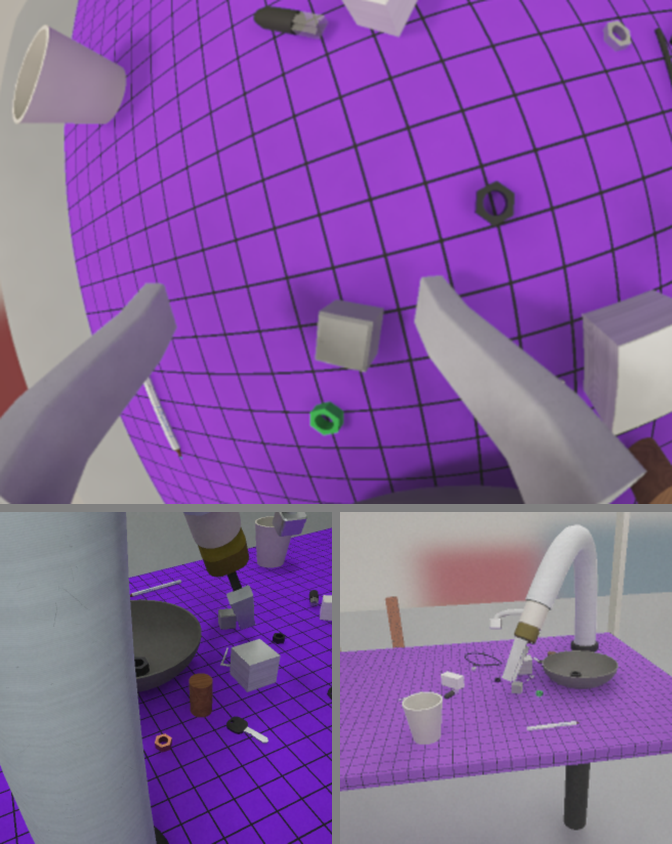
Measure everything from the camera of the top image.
### How should the TCP move, along its own three axes, to reach the pencil at (x=162, y=416)? In cm, please.
11.5 centimeters to the left, 14.6 centimeters down, 4.0 centimeters forward

### Give the along-axis distance from the fingertip plane to the plug at (x=291, y=21). In cm, please.
Approx. 7.5 centimeters

### The gripper needs to line up with the plug at (x=291, y=21); what side-to-side move does that take? In cm, please.
0.1 centimeters to the left

### On the wrist camera, does the arm need to shift up or down to be pointed dead at the plug at (x=291, y=21)?
Up

